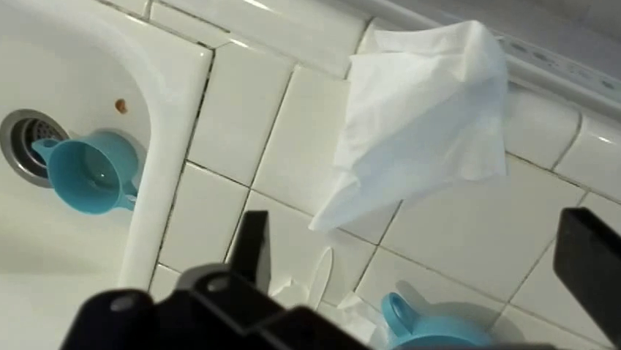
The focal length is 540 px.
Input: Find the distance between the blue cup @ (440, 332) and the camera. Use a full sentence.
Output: The blue cup @ (440, 332) appears at a camera distance of 39.1 cm.
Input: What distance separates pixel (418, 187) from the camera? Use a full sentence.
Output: The camera is separated from pixel (418, 187) by 38.9 cm.
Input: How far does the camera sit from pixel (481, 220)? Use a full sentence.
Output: The estimated depth of pixel (481, 220) from the camera is 39.4 cm.
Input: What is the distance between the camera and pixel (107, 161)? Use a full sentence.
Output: The image puts pixel (107, 161) at a depth of 67.5 cm.
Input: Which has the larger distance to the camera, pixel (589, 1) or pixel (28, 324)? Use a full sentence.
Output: Of the two, pixel (589, 1) and pixel (28, 324), the farther is pixel (589, 1).
